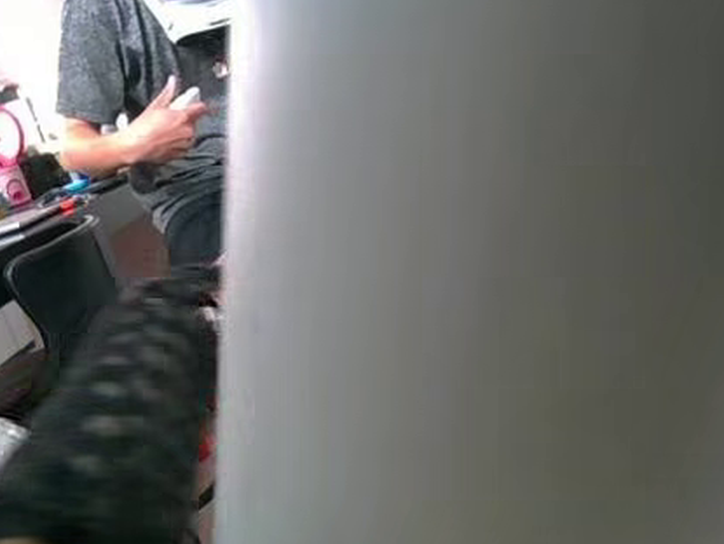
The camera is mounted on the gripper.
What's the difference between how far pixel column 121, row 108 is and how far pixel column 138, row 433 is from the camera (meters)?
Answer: 1.069
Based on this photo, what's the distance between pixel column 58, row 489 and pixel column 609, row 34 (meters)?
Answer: 0.062
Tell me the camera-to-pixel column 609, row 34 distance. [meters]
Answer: 0.046
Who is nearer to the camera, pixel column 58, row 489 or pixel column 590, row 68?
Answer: pixel column 590, row 68
